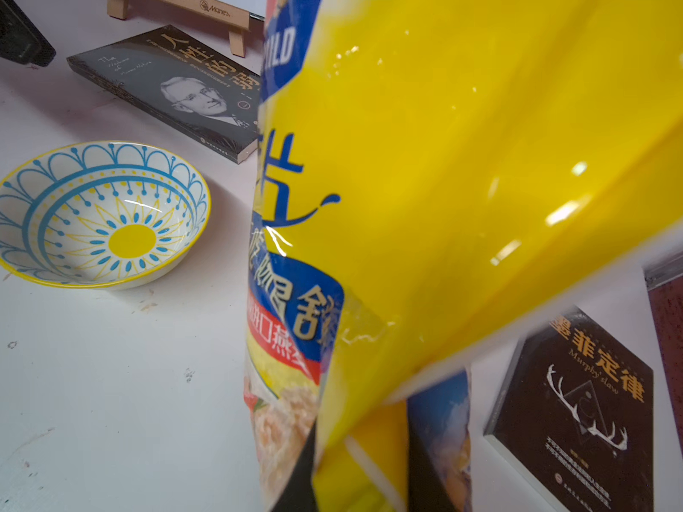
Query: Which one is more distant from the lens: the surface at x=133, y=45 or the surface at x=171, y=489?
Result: The surface at x=133, y=45
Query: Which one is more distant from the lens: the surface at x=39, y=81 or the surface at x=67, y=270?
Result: The surface at x=39, y=81
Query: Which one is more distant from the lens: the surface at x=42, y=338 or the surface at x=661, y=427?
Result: The surface at x=661, y=427
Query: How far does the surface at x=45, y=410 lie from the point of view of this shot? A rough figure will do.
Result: 19 centimetres
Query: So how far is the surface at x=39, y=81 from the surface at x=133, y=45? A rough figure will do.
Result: 11 centimetres
